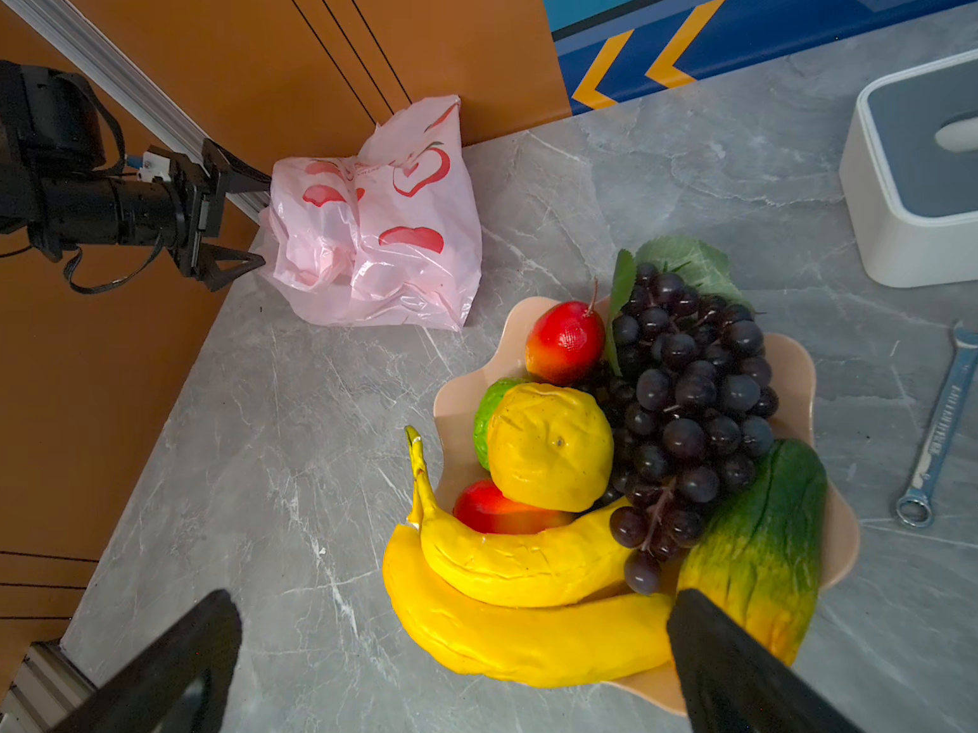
Tell me the sideways offset of the peach bowl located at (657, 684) relative to the end effector. Use inches. Digits only. Use signs: + is left.
Answer:
-3.9
For the fingers to point straight at the plastic bag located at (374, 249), how much horizontal and vertical travel is needed? Use inches. Digits only. Count left and down as positive.
Answer:
2.9, -0.1
find the forward offset of the small wrench from the fingertips along the approach axis
Use inches. Digits only.
Answer:
4.5
Does the end effector need a leftward or rightward shift to align with the small wrench?
Answer:
right
